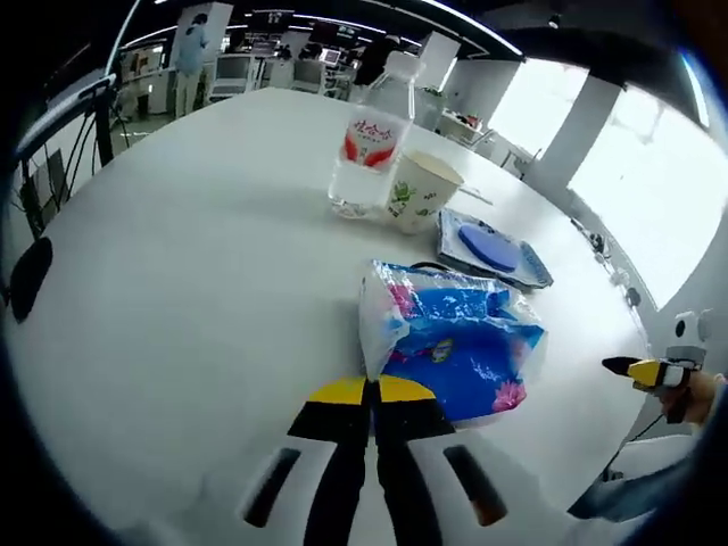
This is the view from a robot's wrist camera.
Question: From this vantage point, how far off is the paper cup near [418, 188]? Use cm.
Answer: That's 22.9 cm.

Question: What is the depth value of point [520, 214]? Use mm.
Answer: Point [520, 214] sits about 551 mm away.

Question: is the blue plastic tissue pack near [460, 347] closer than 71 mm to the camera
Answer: no

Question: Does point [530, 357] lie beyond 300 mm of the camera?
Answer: no

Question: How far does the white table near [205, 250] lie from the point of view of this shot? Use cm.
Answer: 16.6 cm or so.

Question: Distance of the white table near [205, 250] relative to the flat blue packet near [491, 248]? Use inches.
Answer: Estimated: 13.3 in.

